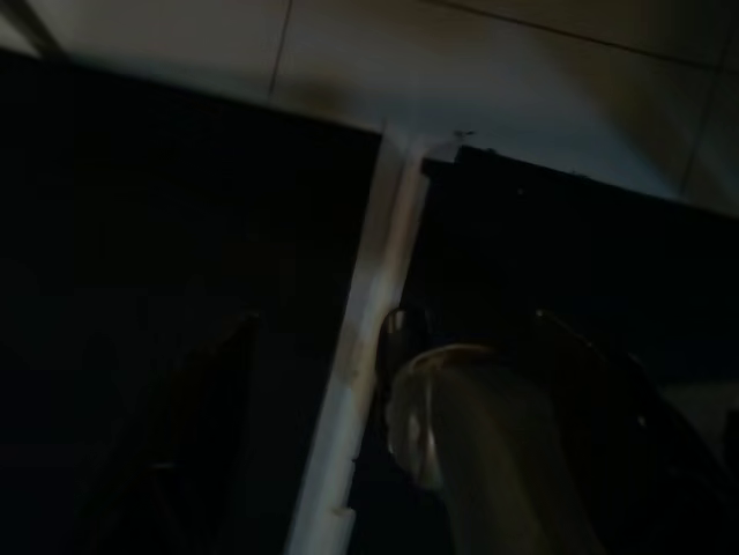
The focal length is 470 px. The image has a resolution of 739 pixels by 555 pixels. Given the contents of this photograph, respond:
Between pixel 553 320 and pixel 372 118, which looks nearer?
pixel 553 320

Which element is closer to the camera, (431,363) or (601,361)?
(601,361)

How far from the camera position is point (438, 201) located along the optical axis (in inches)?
24.62

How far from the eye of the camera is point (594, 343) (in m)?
0.092

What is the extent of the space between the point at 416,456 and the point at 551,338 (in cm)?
23.6

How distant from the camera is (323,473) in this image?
0.640 m

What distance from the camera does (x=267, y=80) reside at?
0.628m

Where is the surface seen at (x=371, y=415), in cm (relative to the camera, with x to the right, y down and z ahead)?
(-0.3, 18.9, 64.0)

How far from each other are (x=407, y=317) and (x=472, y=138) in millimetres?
251

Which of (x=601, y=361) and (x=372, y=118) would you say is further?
(x=372, y=118)

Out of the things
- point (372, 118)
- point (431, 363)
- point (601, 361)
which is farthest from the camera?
point (372, 118)

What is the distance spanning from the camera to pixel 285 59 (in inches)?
24.64

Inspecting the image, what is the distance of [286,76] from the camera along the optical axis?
2.054 ft

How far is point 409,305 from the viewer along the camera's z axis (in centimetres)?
63.6

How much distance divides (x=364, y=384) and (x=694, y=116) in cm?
60.3

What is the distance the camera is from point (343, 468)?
64.0cm

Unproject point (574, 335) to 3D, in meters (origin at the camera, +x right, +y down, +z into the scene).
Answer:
(0.042, 0.012, 0.098)

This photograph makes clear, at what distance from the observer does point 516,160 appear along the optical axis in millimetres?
625

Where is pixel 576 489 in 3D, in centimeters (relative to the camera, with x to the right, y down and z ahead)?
(3.7, 3.9, 8.6)

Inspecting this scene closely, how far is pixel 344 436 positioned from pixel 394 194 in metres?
0.333

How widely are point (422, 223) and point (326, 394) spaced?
0.264m

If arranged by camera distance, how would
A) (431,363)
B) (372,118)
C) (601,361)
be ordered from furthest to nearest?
(372,118) → (431,363) → (601,361)

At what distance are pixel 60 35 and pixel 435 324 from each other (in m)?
0.634
